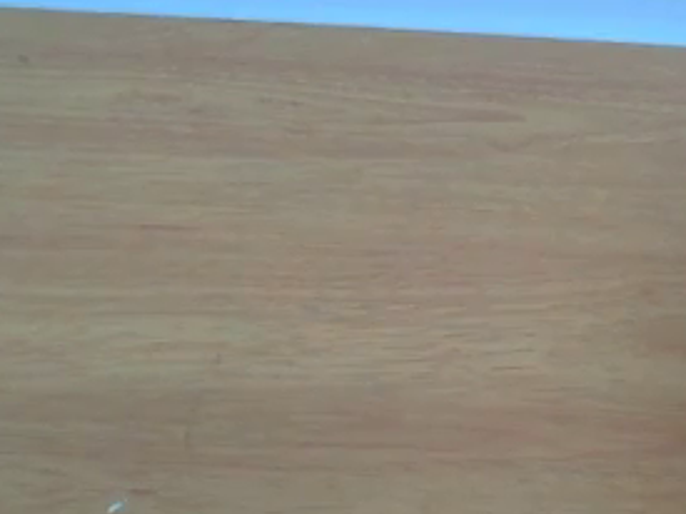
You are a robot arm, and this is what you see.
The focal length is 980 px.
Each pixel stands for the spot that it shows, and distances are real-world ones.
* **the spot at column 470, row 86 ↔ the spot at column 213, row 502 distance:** 22.1 cm
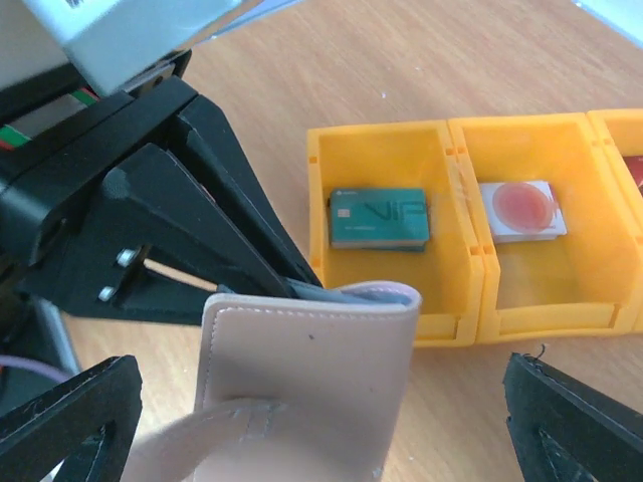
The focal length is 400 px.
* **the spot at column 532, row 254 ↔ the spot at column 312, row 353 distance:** 31.4 cm
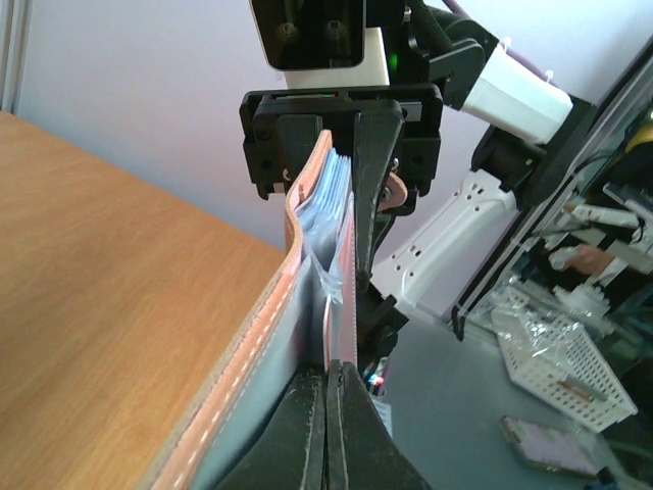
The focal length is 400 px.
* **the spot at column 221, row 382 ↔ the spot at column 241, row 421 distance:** 0.8 cm
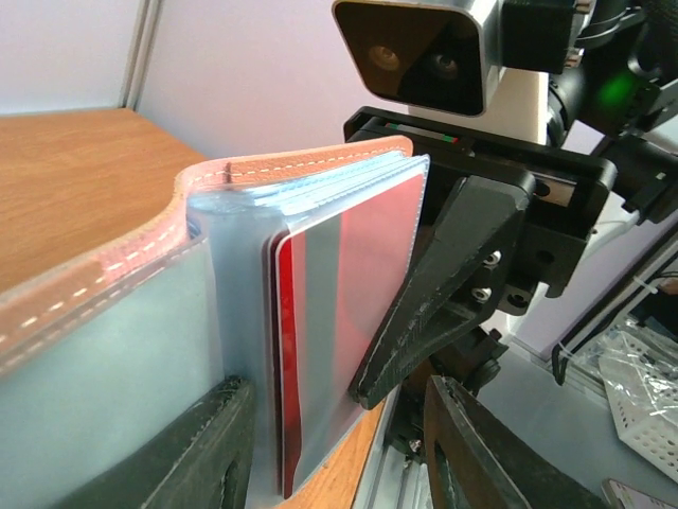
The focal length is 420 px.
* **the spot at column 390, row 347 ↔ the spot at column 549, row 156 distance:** 8.5 cm
